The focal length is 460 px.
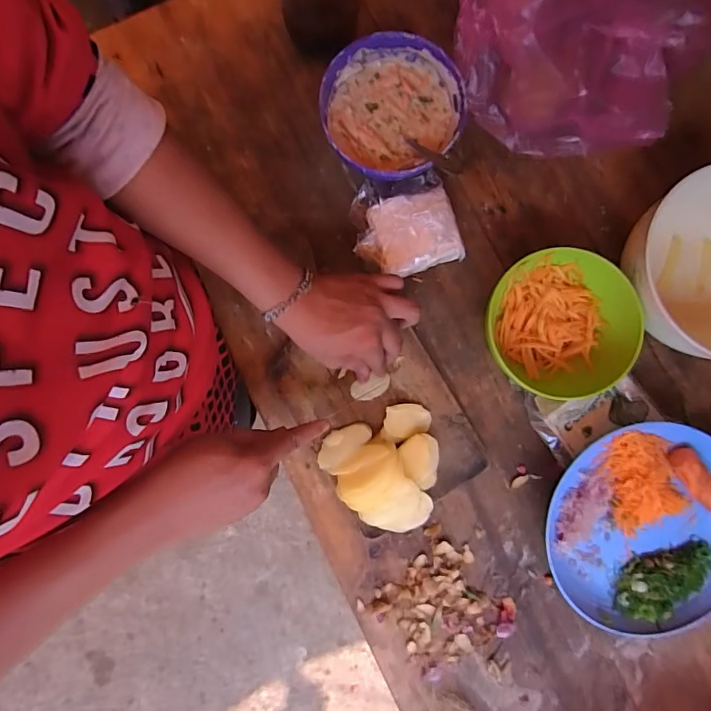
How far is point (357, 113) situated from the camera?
0.49 m

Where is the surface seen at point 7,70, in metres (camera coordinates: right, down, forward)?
(-0.178, -0.146, 0.221)

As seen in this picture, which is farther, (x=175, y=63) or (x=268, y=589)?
(x=268, y=589)

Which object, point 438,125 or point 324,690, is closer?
point 438,125

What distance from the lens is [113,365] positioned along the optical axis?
27.8 cm

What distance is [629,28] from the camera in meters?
0.41

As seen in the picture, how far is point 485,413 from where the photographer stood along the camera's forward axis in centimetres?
52.9

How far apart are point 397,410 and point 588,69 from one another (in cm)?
39.7

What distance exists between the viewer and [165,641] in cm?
125.6

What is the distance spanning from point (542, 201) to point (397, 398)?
11.61 inches

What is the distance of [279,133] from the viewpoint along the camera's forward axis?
1.736 ft

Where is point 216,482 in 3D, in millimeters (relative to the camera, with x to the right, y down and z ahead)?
(-118, 106, 385)

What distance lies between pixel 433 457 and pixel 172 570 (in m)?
1.08

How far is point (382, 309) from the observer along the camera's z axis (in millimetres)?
435

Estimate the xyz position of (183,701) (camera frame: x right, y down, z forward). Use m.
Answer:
(-0.466, 0.929, 1.254)

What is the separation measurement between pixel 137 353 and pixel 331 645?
49.97 inches

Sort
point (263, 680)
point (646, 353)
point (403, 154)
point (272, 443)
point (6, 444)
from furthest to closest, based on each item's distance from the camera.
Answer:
point (263, 680), point (646, 353), point (403, 154), point (272, 443), point (6, 444)

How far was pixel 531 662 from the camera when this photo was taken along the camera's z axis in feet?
1.71

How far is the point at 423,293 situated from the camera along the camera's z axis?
1.762 ft

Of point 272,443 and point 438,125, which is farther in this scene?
point 438,125

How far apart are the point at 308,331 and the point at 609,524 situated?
0.38 m

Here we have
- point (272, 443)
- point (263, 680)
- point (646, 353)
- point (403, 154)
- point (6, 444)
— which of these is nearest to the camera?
point (6, 444)

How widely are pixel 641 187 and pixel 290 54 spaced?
442mm
